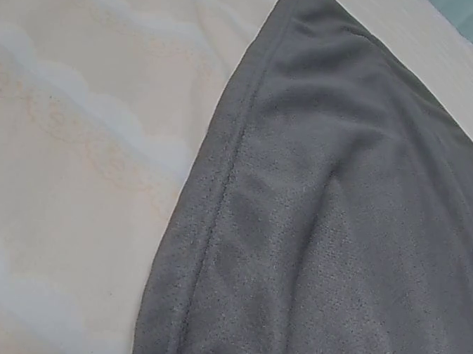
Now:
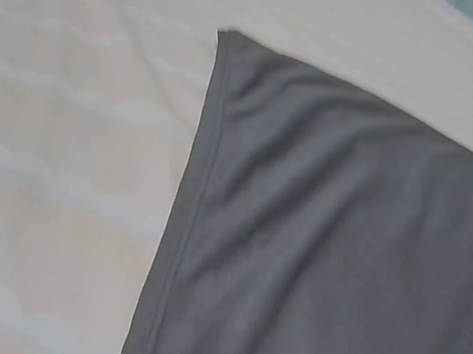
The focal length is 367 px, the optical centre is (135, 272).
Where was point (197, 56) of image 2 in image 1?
[242, 0]
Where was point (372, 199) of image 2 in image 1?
[409, 203]
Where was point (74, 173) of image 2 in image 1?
[66, 60]
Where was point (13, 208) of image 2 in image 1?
out of view
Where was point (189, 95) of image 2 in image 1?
[226, 29]
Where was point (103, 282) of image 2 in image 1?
[68, 198]
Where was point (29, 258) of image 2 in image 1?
out of view
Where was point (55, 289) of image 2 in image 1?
out of view
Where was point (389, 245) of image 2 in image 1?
[420, 258]
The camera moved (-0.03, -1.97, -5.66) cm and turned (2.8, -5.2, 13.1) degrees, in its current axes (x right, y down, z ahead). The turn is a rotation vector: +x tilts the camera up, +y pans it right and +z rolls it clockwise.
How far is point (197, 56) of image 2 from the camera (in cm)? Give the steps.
Match in image 1: (242, 0)
Lens distortion: too large to triangulate
Depth ≈ 28.8 cm
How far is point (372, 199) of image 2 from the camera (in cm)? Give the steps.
Match in image 1: (409, 203)
Lens distortion: too large to triangulate
Depth ≈ 23.3 cm
